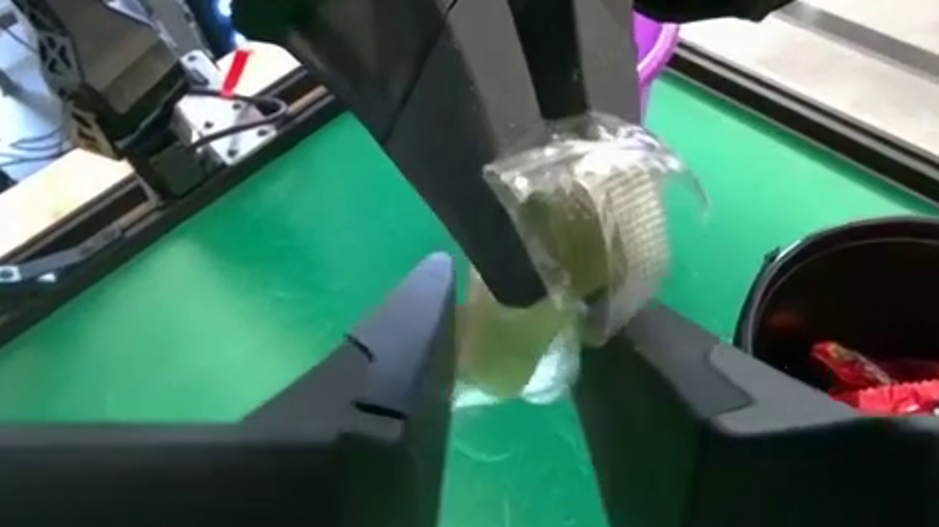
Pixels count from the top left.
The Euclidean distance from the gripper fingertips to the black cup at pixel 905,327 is 305 millimeters.
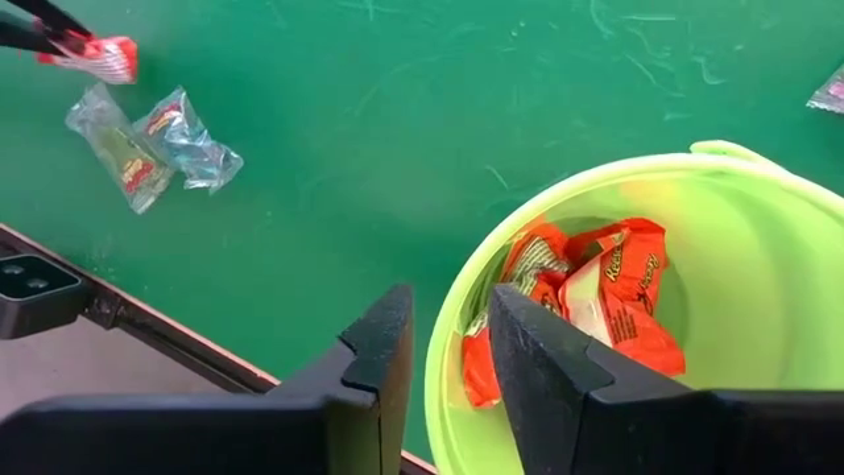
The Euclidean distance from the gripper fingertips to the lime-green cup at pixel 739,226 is 120 millimeters.
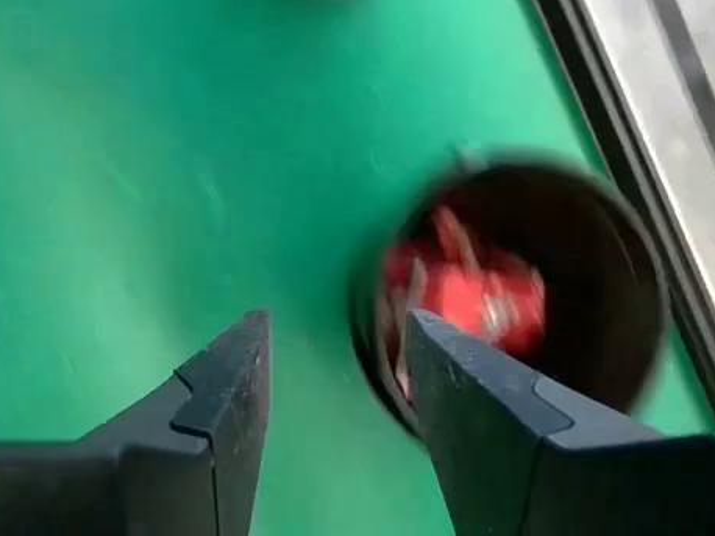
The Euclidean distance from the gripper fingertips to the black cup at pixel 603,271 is 219 millimeters.
